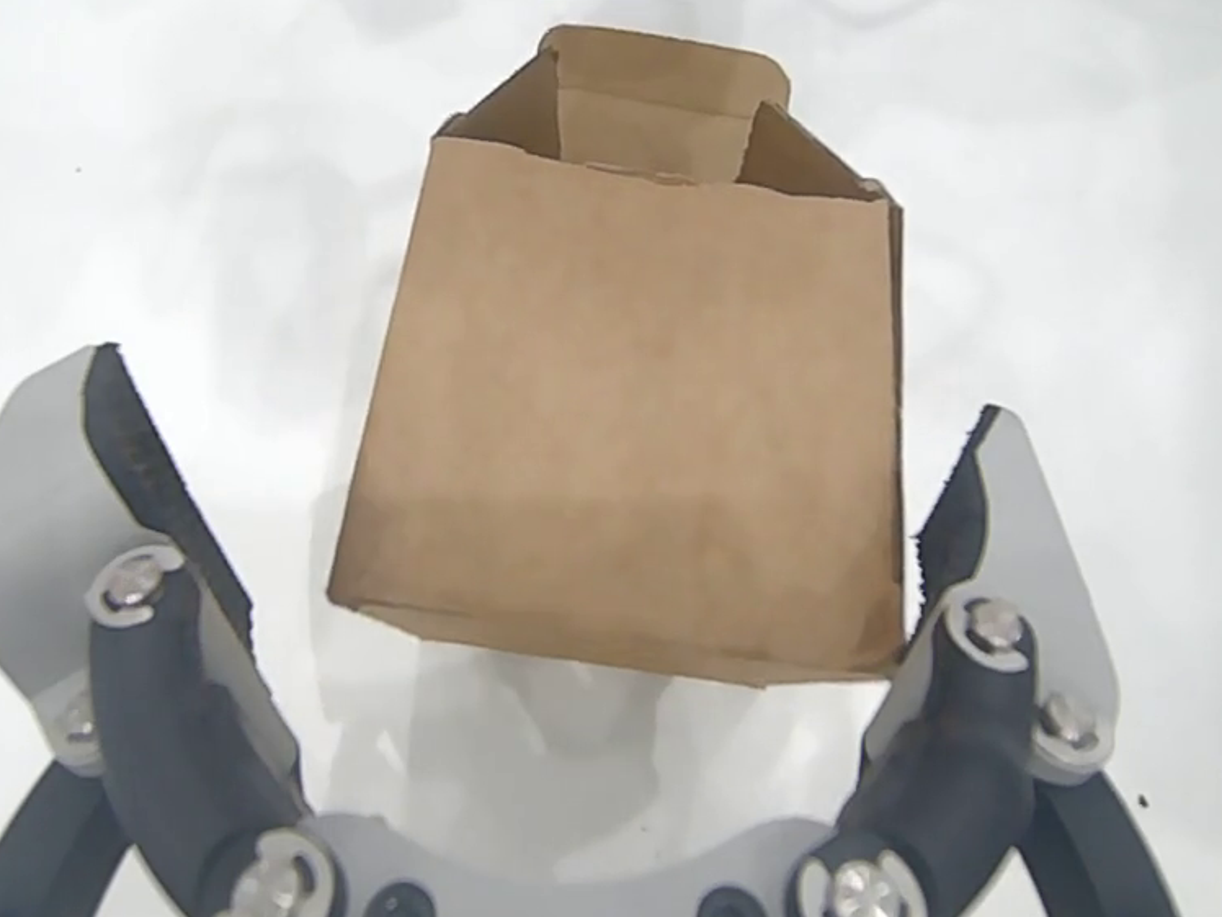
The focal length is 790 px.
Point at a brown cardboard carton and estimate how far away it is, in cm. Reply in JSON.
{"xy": [636, 348], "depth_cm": 11.9}
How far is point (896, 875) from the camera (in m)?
0.058
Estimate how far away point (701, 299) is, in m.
0.121
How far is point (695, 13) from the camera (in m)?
0.259
